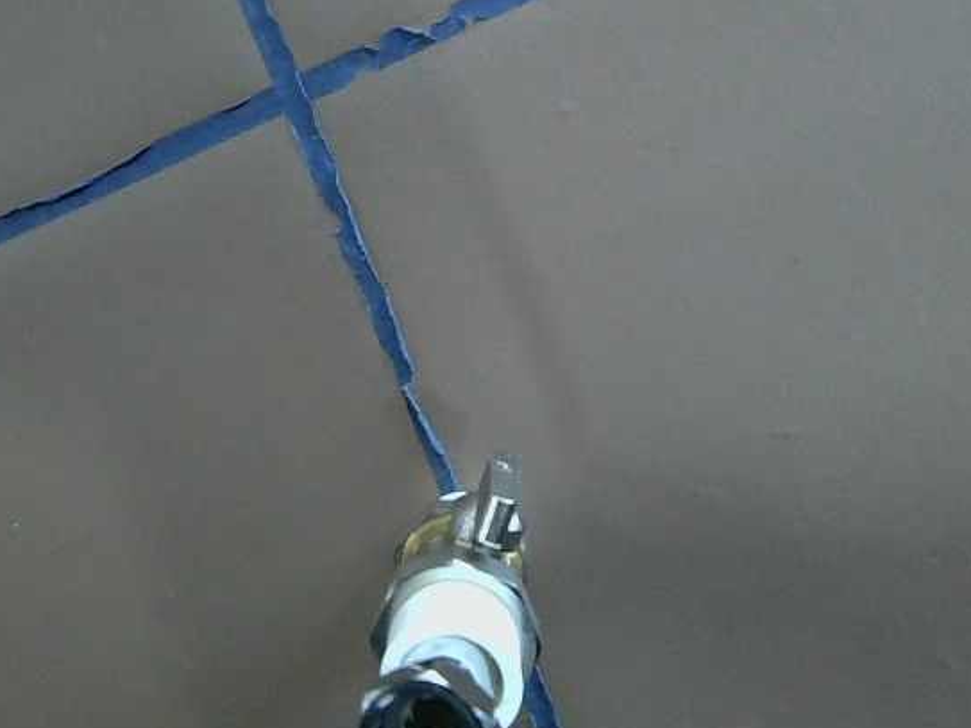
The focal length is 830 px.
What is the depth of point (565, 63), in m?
0.27
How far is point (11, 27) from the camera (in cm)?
28.8
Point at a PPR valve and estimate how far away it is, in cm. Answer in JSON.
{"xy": [456, 626], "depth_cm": 18.7}
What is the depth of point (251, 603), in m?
0.30
